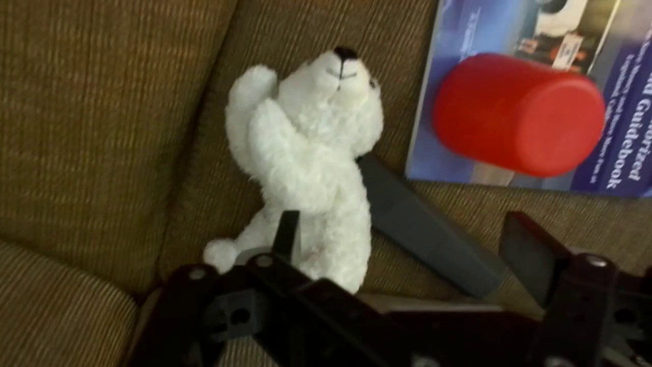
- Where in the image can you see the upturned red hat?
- I'd need a view that shows the upturned red hat, and this one doesn't.
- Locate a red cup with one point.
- <514, 114>
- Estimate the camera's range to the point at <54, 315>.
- Roughly 9.4 inches.
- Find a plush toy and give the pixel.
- <315, 163>
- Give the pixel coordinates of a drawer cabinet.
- The camera can't see the drawer cabinet from here.
